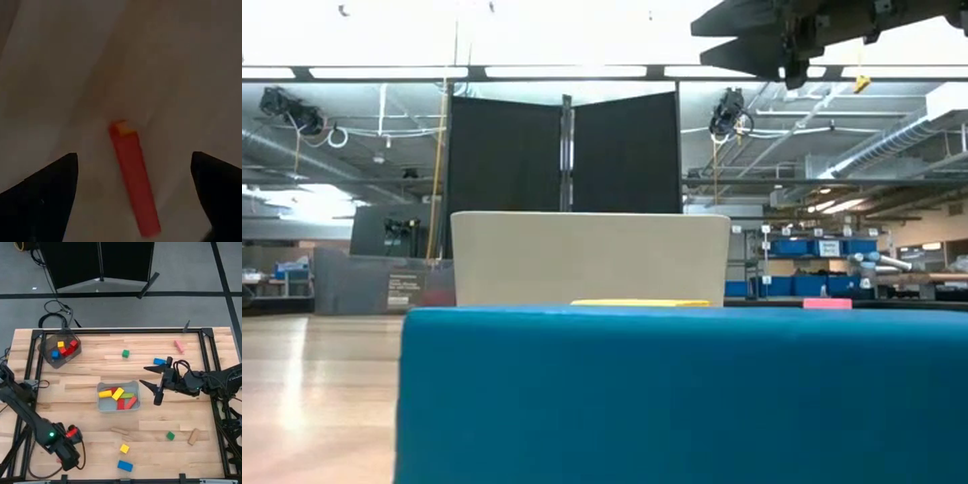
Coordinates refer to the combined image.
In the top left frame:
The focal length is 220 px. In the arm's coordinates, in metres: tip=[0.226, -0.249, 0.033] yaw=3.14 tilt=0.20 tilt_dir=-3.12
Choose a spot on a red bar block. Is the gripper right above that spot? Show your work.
Red bar block: at (135, 180)
Spot straight below the gripper: (131, 153)
Error right in the image ≈ 0.002 m
Error up in the image ≈ -0.017 m
Image right, in the arm's axes = (cos(yaw), sin(yaw)) = (cos(3.14), sin(3.14)) = (-1.000, 0.002)
Image up, in the arm's axes = (-sin(yaw), cos(yaw)) = (-0.002, -1.000)
Move = error right × image right + error up × image up = 0.002 × (-1.000, 0.002) + (-0.017) × (-0.002, -1.000) = (-0.002, 0.017) m
New position = tip + move = (0.226, -0.249) + (-0.002, 0.017) = (0.224, -0.232) m
Distance to move = √((-0.002)² + 0.017²) = 0.017 m
Lined up (within 0.02 m)? 0.017 < 0.02, so yes
